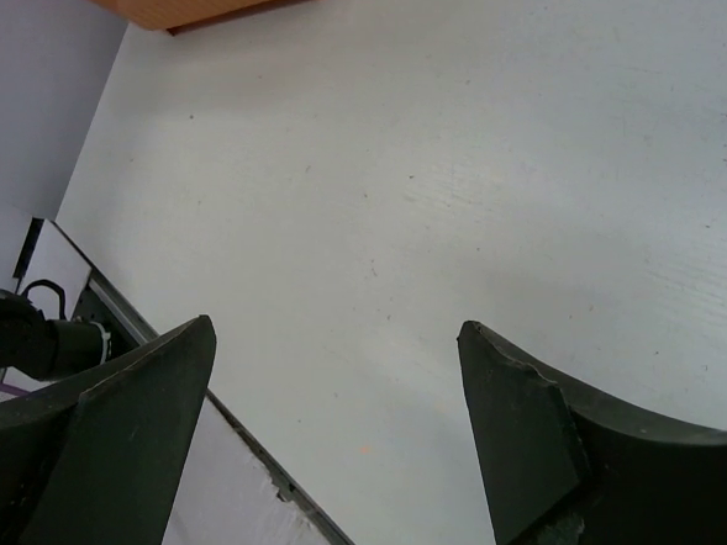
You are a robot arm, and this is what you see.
Length of the straight line joining pixel (625, 1) and pixel (182, 458) in mm? Reply in plain English.
Answer: Measured in 3D, the distance from pixel (625, 1) to pixel (182, 458) is 300 mm.
Give the 3D distance separating pixel (280, 358) and pixel (536, 186). (in mm) Reply in plain English.
Answer: Measured point to point, pixel (280, 358) and pixel (536, 186) are 216 mm apart.
What is the distance between the camera and pixel (536, 186) in mm? Reply in plain English.
Answer: The camera sees pixel (536, 186) at a depth of 270 mm.
I want to know how far pixel (182, 458) is from the camera. (in mm) Reply in plain English.
Answer: The depth of pixel (182, 458) is 122 mm.
Need to know the nearer one: pixel (595, 68) or pixel (207, 356). Reply in plain English.
Answer: Comparing pixel (595, 68) with pixel (207, 356), the nearer to the camera is pixel (207, 356).
What's the depth of pixel (498, 30) in this frame in mm? Reply in plain English.
Answer: The camera is separated from pixel (498, 30) by 302 mm.
What's the difference between how far pixel (280, 358) is and how far pixel (625, 1) is from the camera in mm? Reply in plain English.
Answer: The range offset of pixel (280, 358) beyond pixel (625, 1) is 106 mm.
What's the length of the vector from pixel (207, 356) to pixel (498, 30) in mm? Reply in plain English.
Answer: In the real scene, pixel (207, 356) and pixel (498, 30) are separated by 270 mm, point to point.
